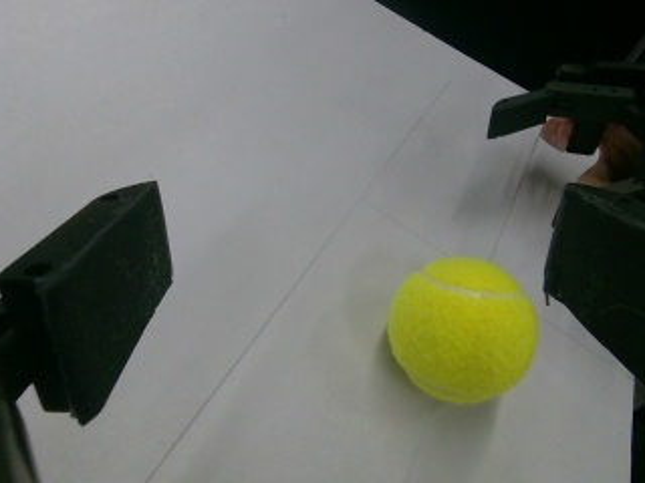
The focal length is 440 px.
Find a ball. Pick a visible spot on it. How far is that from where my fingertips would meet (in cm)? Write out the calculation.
Where the fingertips would meet: pixel (349, 222), depth: about 10.8 cm
Ball: pixel (462, 329), depth: about 17.7 cm
Forward = object depth - fingertip depth = 17.7 - 10.8 = 6.9 cm
Right of the fingertips: about 4.9 cm
Down from the fingertips: about 4.0 cm
Distance = sqrt(forward^2 + right^2 + down^2) = sqrt(6.9^2 + 4.9^2 + 4.0^2) = 9.4 cm
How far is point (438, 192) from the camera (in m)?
0.311
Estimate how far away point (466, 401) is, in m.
0.190
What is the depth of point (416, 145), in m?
0.334
